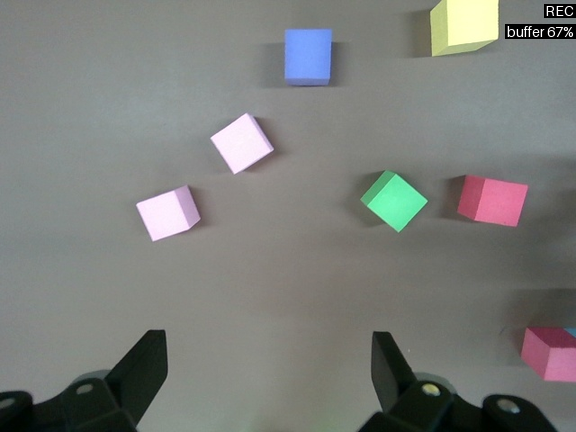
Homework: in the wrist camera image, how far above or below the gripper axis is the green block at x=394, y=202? Up by 58 mm.
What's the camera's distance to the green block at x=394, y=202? 491 mm.
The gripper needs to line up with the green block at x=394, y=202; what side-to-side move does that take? Right by 156 mm.
